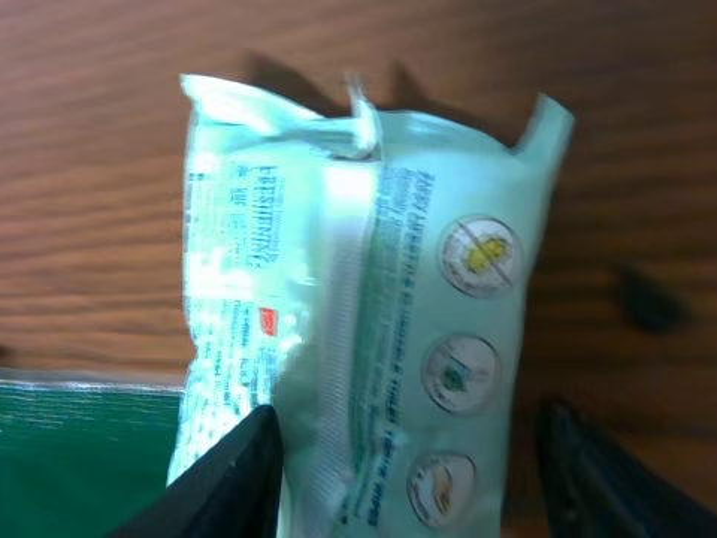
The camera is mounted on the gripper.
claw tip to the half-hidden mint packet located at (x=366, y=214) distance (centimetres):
4.5
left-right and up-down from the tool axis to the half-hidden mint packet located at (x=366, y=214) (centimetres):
left: 0.6 / up: 4.4
